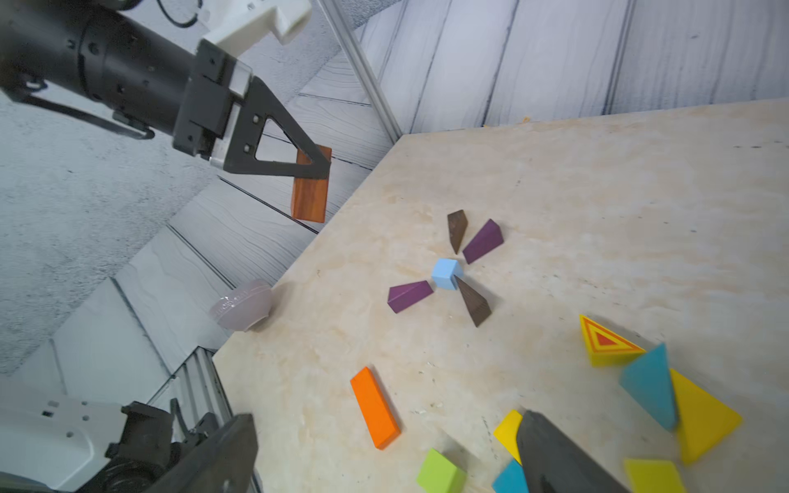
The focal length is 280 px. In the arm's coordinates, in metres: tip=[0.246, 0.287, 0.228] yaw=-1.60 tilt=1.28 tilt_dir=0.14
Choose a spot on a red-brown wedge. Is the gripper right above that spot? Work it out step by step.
Red-brown wedge: pixel (309, 196)
Where the gripper would land: below the picture
Offset right in the picture: about -0.071 m
Offset up in the picture: about 0.163 m
Picture right, in the arm's axes = (cos(yaw), sin(yaw)) = (cos(-1.60), sin(-1.60)) = (-0.029, -1.000)
Picture up, in the arm's axes = (-sin(yaw), cos(yaw)) = (1.000, -0.029)
Move = offset right * picture right + offset up * picture up = -0.071 * (-0.029, -1.000) + 0.163 * (1.000, -0.029) = (0.165, 0.066) m
Target = tip + move = (0.246, 0.287) + (0.165, 0.066) = (0.411, 0.353) m
Distance to move = sqrt(0.165^2 + 0.066^2) = 0.178 m
Lined up (within 0.02 m)? 0.178 >= 0.02, so no
